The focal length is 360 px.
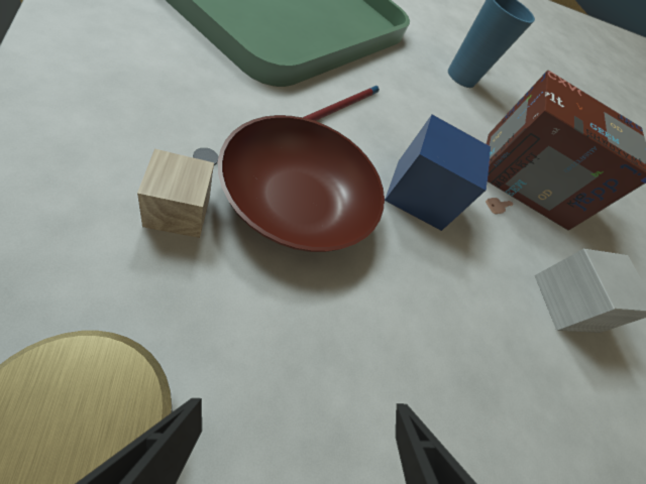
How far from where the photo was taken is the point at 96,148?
27.6 cm

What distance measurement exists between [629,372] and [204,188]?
40.8 centimetres

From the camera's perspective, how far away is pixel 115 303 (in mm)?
225

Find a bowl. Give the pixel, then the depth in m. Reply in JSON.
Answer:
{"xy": [301, 184], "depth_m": 0.319}

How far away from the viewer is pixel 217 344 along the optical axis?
0.760 ft

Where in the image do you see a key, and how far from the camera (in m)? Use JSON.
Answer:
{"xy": [498, 205], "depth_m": 0.399}

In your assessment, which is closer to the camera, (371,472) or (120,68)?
(371,472)

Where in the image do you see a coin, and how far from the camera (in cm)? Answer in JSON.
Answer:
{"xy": [206, 154], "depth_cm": 30.4}

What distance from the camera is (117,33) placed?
0.347 metres

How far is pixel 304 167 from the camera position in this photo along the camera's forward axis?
1.085 ft

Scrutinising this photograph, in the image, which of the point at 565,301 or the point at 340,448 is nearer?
the point at 340,448

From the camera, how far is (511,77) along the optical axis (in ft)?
1.948

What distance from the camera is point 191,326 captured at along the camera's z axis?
23.2cm

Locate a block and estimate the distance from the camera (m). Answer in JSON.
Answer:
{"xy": [175, 193], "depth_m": 0.233}

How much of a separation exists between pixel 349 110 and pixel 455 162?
150 mm

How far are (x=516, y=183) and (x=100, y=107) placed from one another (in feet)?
1.364

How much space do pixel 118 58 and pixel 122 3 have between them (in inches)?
3.56

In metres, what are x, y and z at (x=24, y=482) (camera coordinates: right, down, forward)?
(-0.121, 0.097, 0.147)

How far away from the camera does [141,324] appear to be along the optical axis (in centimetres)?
22.3

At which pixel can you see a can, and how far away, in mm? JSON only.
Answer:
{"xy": [76, 404], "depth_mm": 165}

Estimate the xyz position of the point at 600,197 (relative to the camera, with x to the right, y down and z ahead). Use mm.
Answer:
(290, -47, 379)

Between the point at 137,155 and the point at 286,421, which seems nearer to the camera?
the point at 286,421

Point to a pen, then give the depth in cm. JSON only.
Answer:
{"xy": [342, 104], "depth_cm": 39.3}
